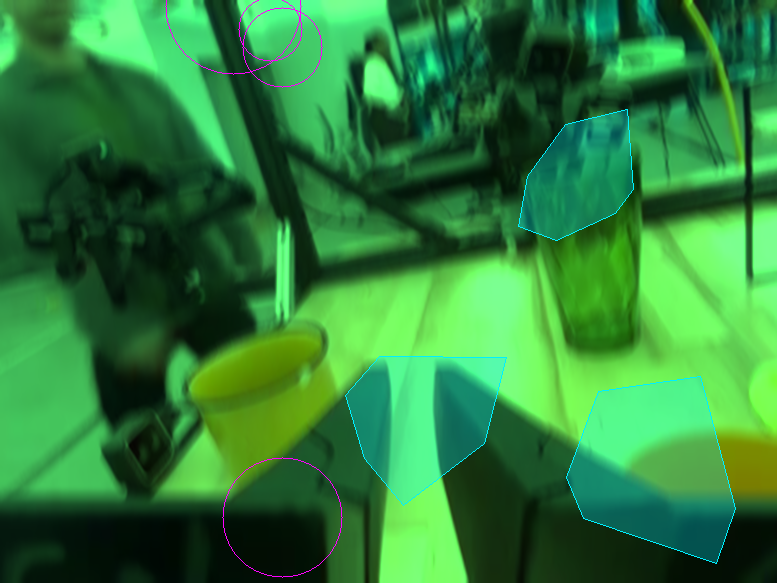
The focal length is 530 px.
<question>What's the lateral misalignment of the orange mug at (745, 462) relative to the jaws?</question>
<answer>right 13.6 cm</answer>
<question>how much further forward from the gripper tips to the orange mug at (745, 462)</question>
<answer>approx. 7.0 cm</answer>
